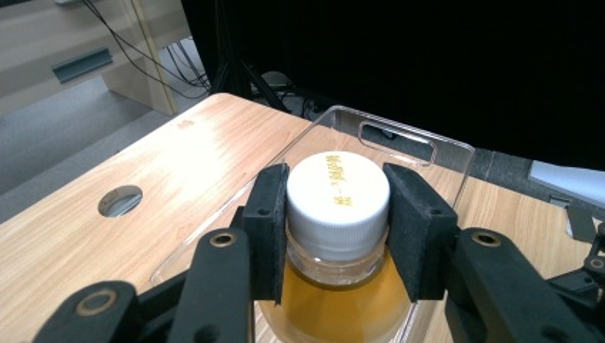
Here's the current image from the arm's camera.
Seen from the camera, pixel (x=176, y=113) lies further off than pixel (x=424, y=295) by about 1.545 m.
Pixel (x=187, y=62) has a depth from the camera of 1.613 m.
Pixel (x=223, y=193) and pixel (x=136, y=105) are 1.616 m apart.
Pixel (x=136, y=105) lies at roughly 1.700 m from the camera.
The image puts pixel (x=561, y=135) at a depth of 0.926 m.
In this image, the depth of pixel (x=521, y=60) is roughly 0.881 m.
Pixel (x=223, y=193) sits 0.368 m from the camera.
